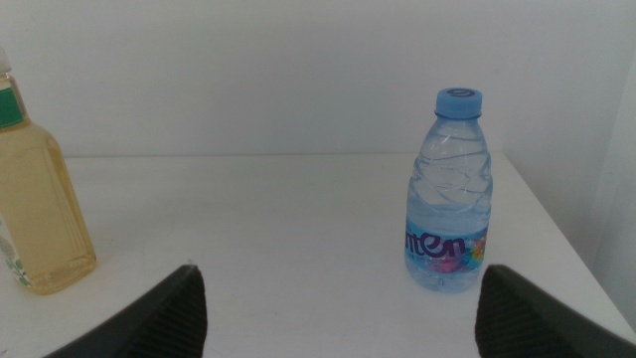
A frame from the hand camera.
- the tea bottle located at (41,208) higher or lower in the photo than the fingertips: higher
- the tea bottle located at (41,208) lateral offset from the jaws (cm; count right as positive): -23
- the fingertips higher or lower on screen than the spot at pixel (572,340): higher
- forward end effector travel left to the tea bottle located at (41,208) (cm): 23
